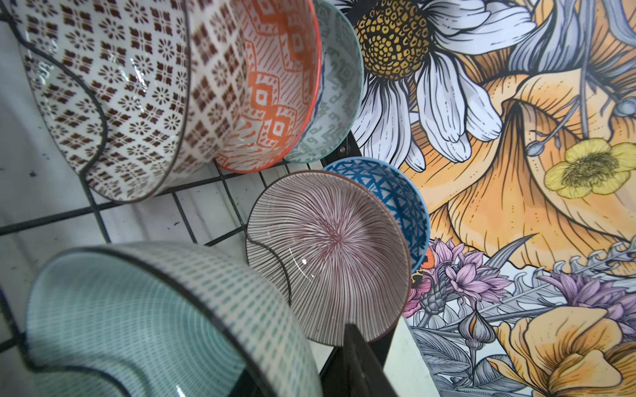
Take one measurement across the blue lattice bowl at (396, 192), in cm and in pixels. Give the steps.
Real span ≈ 9.2 cm
Edge pixels: (351, 157), (428, 246)
Span in pixels = √((428 − 351)² + (246 − 157)²) = 118 px
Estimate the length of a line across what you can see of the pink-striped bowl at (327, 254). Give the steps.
Real span ≈ 11.2 cm
Edge pixels: (274, 181), (391, 328)
Span in pixels = √((391 − 274)² + (328 − 181)²) = 188 px
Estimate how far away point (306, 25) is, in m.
0.122
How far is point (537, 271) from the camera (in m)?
0.282
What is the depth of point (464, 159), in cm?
27.7
